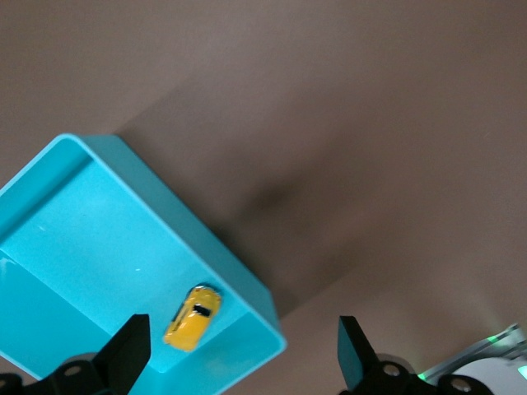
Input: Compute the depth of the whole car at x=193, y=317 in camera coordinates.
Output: 16.7 inches
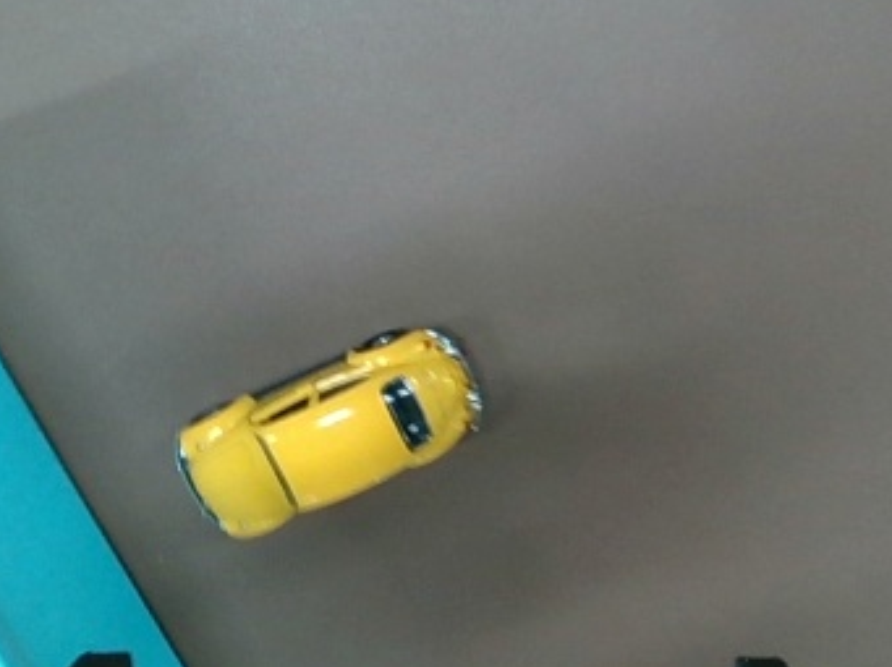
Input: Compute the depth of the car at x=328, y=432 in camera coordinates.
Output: 13.5 inches
